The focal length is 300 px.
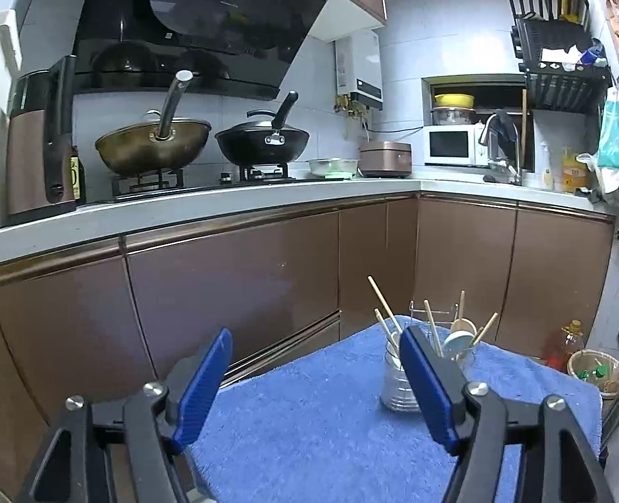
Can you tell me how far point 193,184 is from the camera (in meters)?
1.05

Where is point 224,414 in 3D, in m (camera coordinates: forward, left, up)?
(0.412, 0.141, -0.266)

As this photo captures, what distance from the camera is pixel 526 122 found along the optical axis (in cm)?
115.6

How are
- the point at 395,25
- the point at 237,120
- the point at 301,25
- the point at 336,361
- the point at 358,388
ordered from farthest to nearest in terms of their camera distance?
the point at 395,25, the point at 237,120, the point at 301,25, the point at 336,361, the point at 358,388

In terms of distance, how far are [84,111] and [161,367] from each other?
2.789 feet

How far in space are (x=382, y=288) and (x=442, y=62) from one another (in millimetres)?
1473

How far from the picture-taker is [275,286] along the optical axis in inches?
26.48

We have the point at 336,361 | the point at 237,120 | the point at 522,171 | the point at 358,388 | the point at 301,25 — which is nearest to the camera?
the point at 358,388

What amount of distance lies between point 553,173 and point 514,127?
0.35 m

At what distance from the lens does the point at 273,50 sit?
3.147 feet

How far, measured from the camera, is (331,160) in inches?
50.24

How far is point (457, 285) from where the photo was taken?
1.19 metres

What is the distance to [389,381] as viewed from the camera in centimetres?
41.2

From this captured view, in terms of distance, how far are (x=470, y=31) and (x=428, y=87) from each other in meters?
0.52

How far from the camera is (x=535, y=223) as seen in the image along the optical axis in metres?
0.89

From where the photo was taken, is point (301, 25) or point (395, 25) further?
point (395, 25)

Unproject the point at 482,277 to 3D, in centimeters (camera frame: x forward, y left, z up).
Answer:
(109.3, -73.8, -11.1)

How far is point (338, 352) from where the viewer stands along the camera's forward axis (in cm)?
59.9

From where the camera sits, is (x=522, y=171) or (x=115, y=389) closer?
(x=115, y=389)

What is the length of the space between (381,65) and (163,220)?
5.796 feet

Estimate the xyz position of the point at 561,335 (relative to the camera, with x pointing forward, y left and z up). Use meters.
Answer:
(0.769, -0.950, -0.318)

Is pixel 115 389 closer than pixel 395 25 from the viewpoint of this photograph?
Yes

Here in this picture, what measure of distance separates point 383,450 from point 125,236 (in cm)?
50.8
